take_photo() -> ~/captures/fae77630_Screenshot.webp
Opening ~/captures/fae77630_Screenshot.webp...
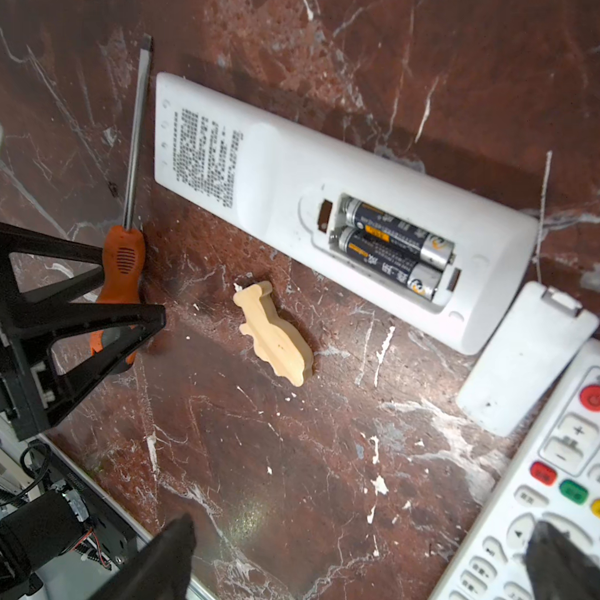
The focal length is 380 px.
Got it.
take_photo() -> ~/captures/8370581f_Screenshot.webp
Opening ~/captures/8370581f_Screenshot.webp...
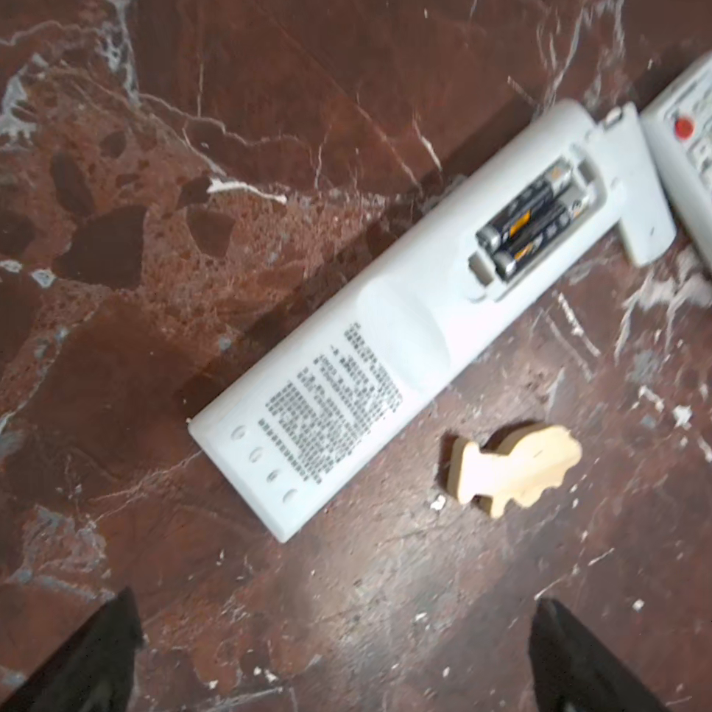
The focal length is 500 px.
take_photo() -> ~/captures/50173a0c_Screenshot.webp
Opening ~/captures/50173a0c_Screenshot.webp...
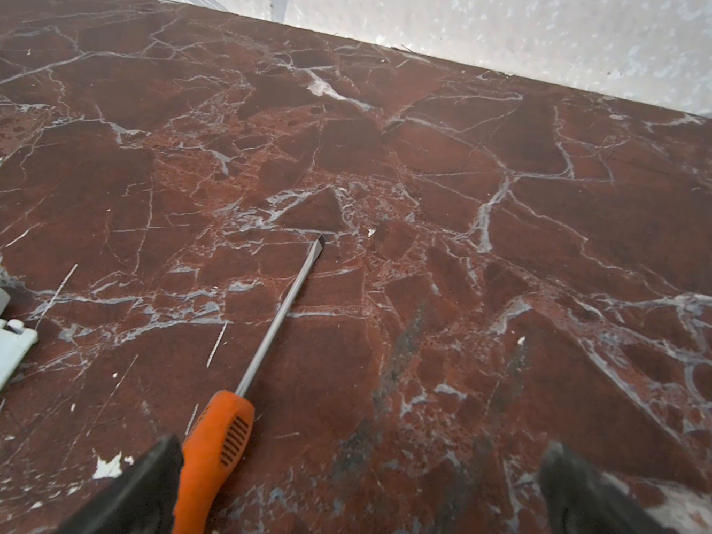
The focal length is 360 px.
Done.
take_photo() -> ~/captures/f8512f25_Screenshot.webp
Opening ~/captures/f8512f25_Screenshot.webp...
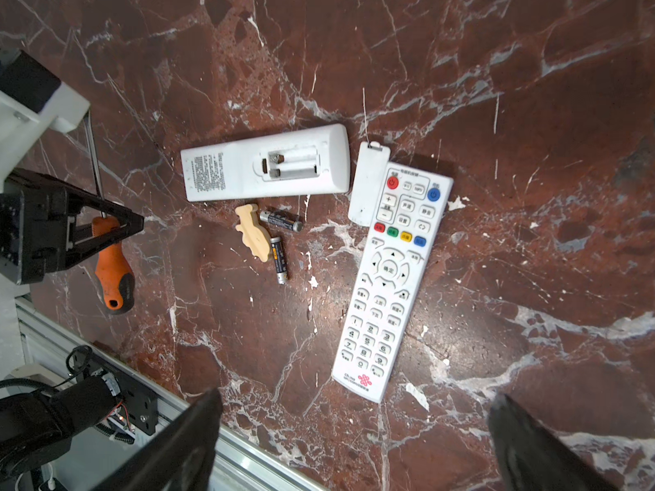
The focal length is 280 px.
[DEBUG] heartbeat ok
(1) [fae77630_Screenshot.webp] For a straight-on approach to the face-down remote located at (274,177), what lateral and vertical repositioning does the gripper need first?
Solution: Left 1.2 in, then up 2.7 in.
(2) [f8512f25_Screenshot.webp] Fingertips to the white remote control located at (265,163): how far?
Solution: 8.0 in.
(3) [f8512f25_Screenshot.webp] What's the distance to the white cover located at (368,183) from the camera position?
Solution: 8.7 in.
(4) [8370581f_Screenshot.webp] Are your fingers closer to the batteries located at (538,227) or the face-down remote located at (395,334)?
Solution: The face-down remote.
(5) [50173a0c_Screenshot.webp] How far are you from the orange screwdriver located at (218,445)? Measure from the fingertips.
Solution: 2.7 in.
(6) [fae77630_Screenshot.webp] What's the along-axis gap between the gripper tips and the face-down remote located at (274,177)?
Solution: 4.0 in.
